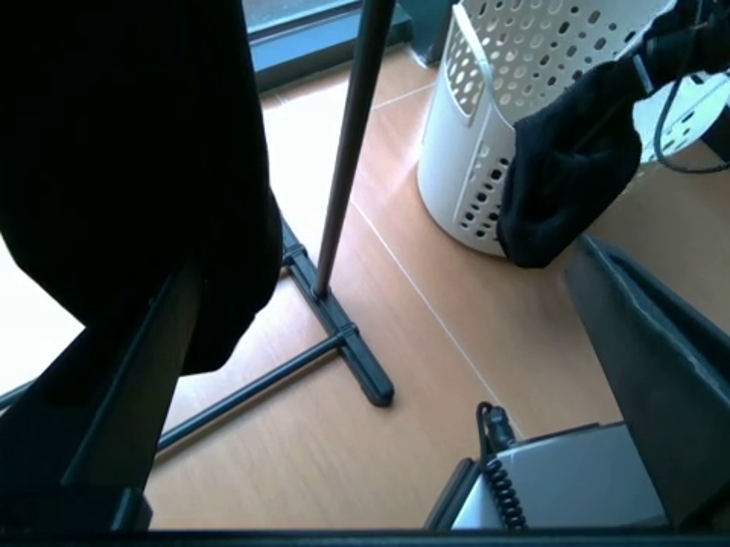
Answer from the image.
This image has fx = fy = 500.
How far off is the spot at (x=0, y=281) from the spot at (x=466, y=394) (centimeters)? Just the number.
78.2
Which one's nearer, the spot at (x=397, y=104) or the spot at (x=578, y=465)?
spot at (x=578, y=465)
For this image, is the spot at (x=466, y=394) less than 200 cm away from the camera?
Yes
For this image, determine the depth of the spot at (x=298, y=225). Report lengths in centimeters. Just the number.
92.4
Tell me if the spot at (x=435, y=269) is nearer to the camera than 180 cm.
Yes
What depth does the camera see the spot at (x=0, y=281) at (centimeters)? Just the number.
80.3
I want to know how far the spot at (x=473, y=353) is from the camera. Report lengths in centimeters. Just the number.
80.9
